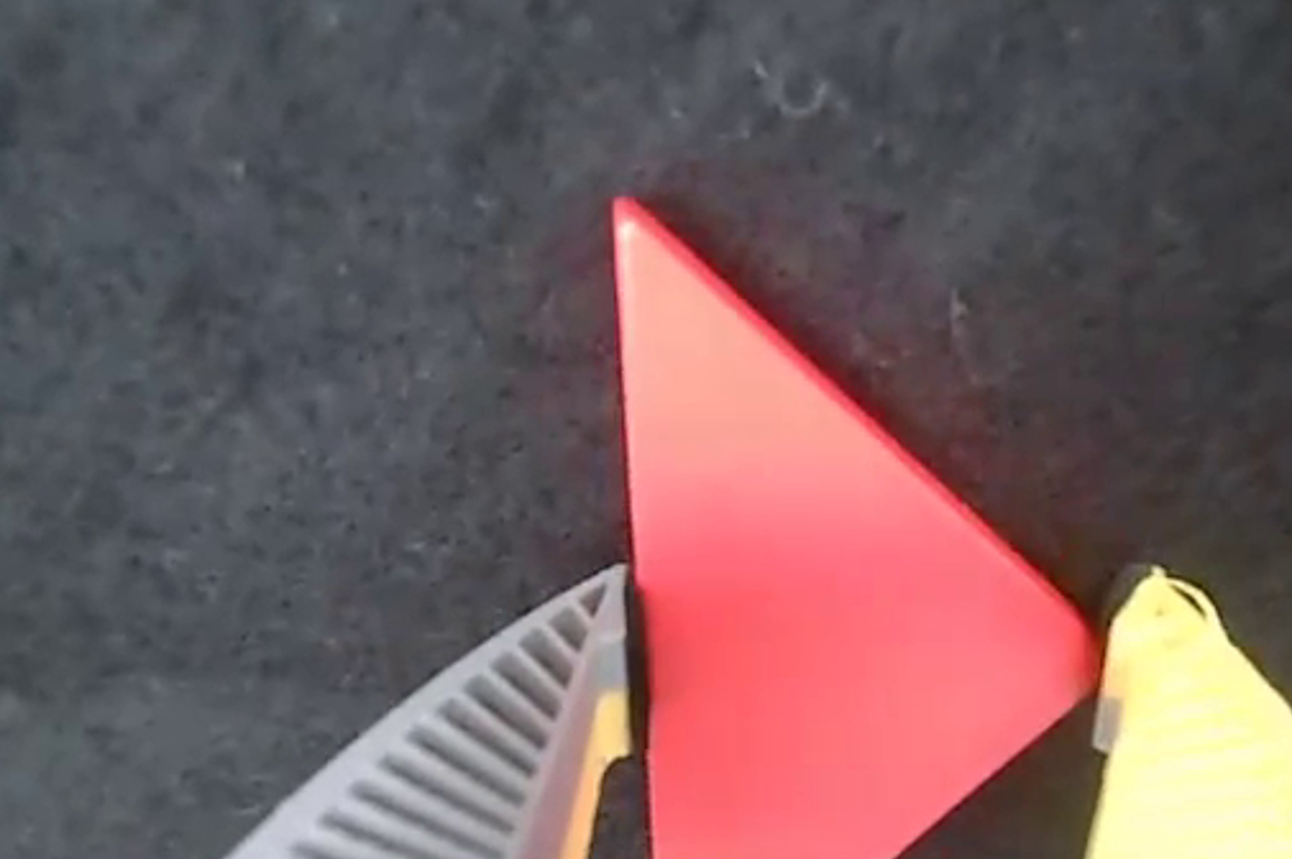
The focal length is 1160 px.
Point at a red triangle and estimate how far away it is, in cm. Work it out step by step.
Location: (853, 648)
Opposite edges: (644, 617), (1053, 592)
Size in pixels = √((1053 - 644)² + (617 - 592)²) = 410 px
Actual size ≈ 4.1 cm
Depth = focal length × actual size / size in pixels = 1160 × 4.1 / 410 = 11.6 cm
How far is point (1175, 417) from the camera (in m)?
0.117
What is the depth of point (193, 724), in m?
0.129
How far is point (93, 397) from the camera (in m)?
0.115
